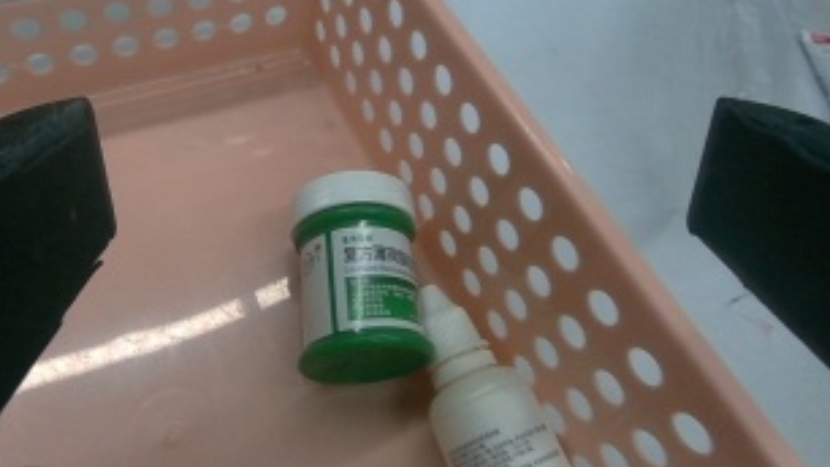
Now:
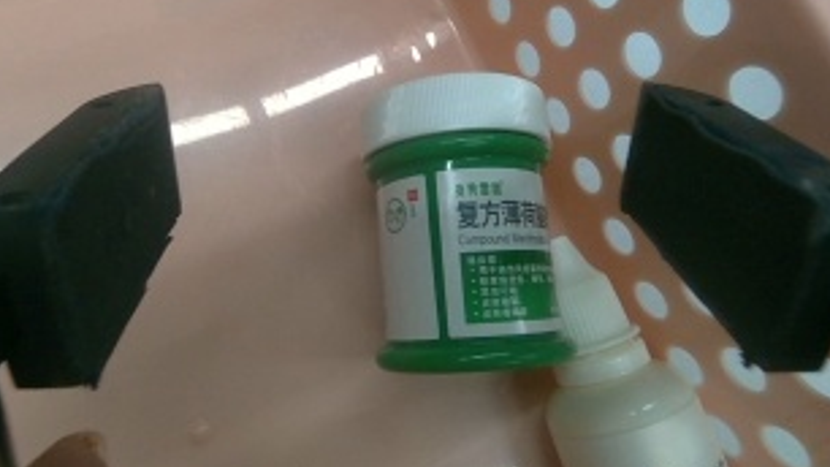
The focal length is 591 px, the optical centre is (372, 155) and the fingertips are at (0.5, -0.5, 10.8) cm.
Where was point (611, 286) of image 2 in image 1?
[466, 314]
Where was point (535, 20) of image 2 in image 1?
[404, 145]
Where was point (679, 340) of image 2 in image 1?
[518, 352]
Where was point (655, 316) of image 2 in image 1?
[499, 336]
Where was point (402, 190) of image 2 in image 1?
[312, 246]
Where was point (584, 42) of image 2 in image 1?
[428, 152]
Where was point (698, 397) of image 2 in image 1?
[531, 389]
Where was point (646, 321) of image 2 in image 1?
[495, 340]
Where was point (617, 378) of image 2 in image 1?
[470, 371]
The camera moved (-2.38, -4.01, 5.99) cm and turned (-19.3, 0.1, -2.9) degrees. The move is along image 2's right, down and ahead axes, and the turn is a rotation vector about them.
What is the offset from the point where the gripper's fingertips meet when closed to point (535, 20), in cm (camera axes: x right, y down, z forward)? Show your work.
In image 1: (404, 145)
Lens distortion: small
Corrected for the turn = (404, 145) rotated by (19.3, -0.1, 2.9) degrees = (411, -61)
Disparity in x = 411 - 535 = -124 px
Pixels from centre = 411 - 372 = 39 px
Depth = (focal length * move right - pixels from centre * move ahead) / disparity = (591 * (-2.38) - 39 * 5.99) / (-124) = (-1406.58 - 233.61) / (-124) = -1640.19 / (-124) = 13.2 cm
Right of the camera = (x - centre x) * depth / focal length = (535 - 372) * 13.2 / 591 = 3.6 cm
Down from the camera = (y - centre y) * depth / focal length = (20 - 155) * 13.2 / 591 = -3.0 cm
From the fingertips = (right, down, depth) - fingertips = (3.6, -3.0, 13.2) - (0.5, -0.5, 10.8) = (3.1, -2.5, 2.4) cm
Between the fingers? no
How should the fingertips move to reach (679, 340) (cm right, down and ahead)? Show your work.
In image 1: (518, 352)
Lens distortion: small
Corrected for the turn = (518, 352) rotated by (19.3, -0.1, 2.9) degrees = (504, 153)
Disparity in y = 153 - 340 = -187 px
Pixels from centre = 153 - 155 = -2 px
Depth = (focal length * move down - pixels from centre * move ahead) / disparity = (591 * (-4.01) - (-2) * 5.99) / (-187) = (-2369.91 - (-11.98)) / (-187) = -2357.93 / (-187) = 12.6 cm
Right of the camera = (x - centre x) * depth / focal length = (679 - 372) * 12.6 / 591 = 6.5 cm
Down from the camera = (y - centre y) * depth / focal length = (340 - 155) * 12.6 / 591 = 3.9 cm
From the fingertips = (right, down, depth) - fingertips = (6.5, 3.9, 12.6) - (0.5, -0.5, 10.8) = (6.0, 4.4, 1.8) cm
Between the fingers? no
